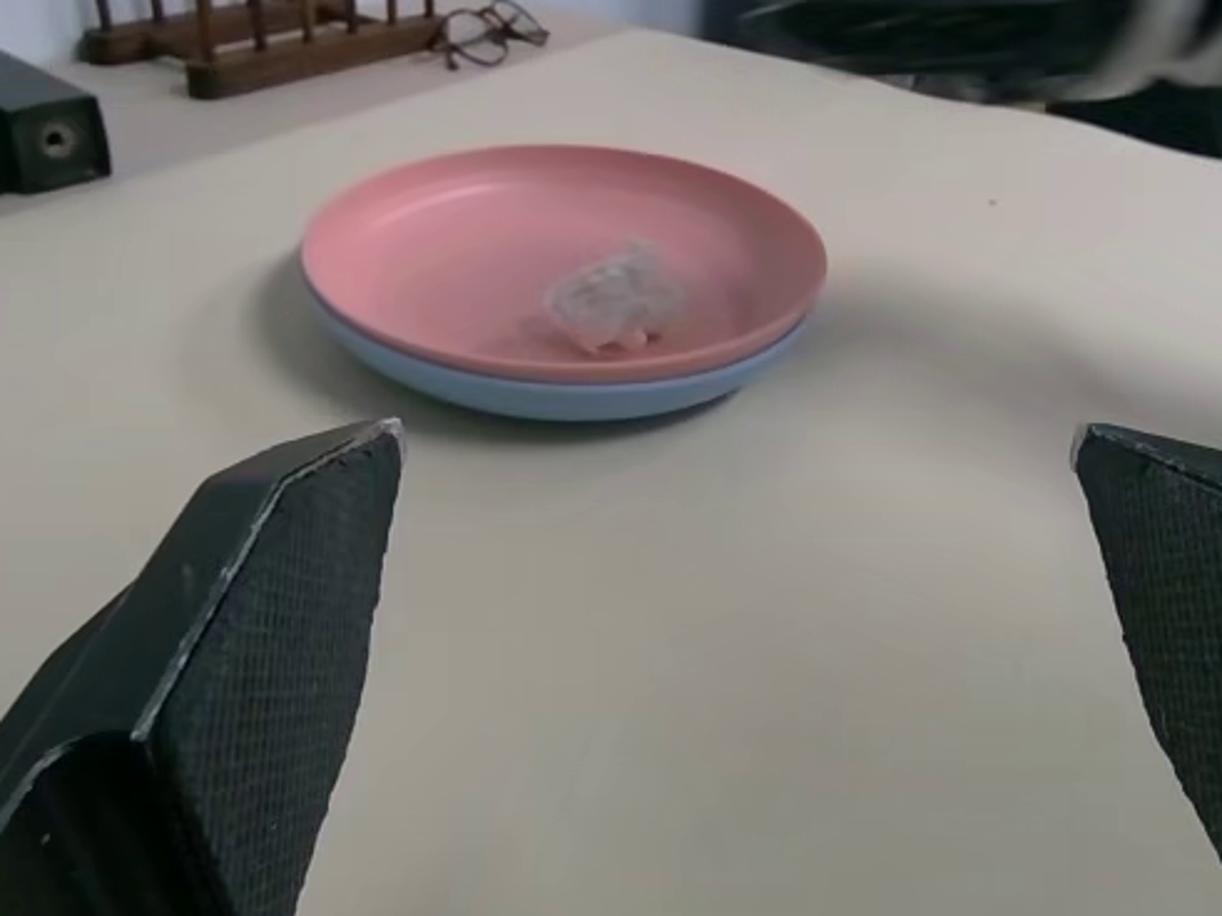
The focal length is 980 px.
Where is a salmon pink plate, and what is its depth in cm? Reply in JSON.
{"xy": [439, 255], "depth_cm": 38.4}
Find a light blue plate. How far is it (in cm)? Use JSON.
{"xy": [501, 397], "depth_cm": 28.8}
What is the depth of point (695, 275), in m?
0.39
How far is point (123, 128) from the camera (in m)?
0.52
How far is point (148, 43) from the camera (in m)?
0.61
